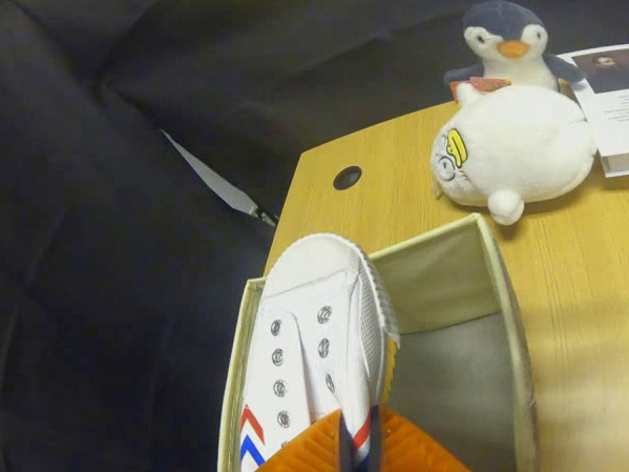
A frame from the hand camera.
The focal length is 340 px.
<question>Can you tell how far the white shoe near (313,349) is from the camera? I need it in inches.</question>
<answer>roughly 5.9 inches</answer>
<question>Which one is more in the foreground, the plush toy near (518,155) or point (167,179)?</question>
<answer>the plush toy near (518,155)</answer>
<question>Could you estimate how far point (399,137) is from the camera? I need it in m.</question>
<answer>roughly 0.589 meters</answer>
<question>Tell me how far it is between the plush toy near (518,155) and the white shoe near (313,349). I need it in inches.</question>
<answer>roughly 11.4 inches</answer>
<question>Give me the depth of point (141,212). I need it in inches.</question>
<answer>roughly 29.5 inches</answer>
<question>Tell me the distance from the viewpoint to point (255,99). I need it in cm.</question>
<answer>roughly 73.2 centimeters</answer>
